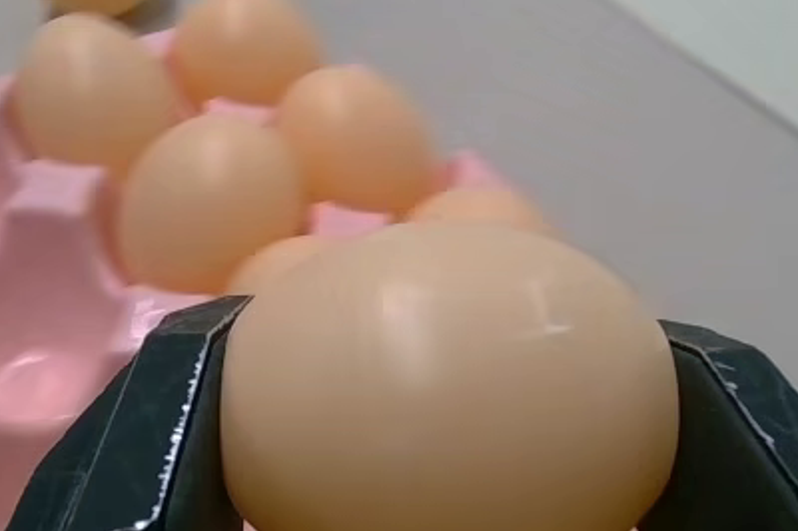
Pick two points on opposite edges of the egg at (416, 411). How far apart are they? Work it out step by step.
True size ≈ 4.4 cm
Opposite edges: (222, 411), (677, 411)
Apparent size = 677 − 222 = 455 px
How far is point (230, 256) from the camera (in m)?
0.161
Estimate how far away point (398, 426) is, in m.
0.068
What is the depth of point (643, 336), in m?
0.077
